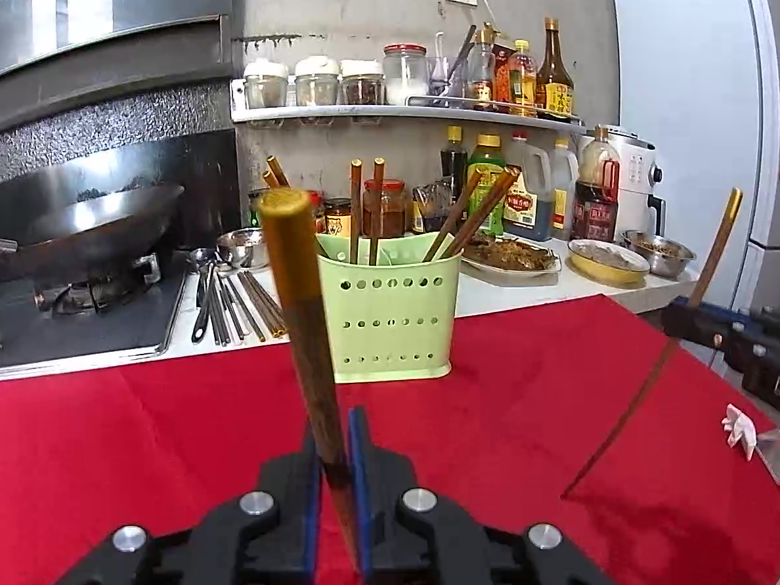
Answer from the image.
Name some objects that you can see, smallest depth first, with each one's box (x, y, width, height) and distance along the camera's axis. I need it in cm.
- green plastic basket: [318, 233, 143, 150], 38.9 cm
- glass jar: [244, 58, 44, 52], 62.7 cm
- glass jar: [295, 55, 44, 51], 64.0 cm
- stainless steel bowl: [624, 230, 72, 49], 65.0 cm
- glass jar: [341, 60, 44, 45], 66.2 cm
- yellow bowl: [569, 240, 80, 46], 66.2 cm
- glass jar: [383, 43, 46, 62], 66.4 cm
- stainless steel bowl: [217, 228, 52, 42], 70.7 cm
- glass jar: [362, 179, 50, 59], 81.1 cm
- glass jar: [326, 198, 26, 40], 82.3 cm
- plastic oil bottle: [502, 131, 53, 111], 84.8 cm

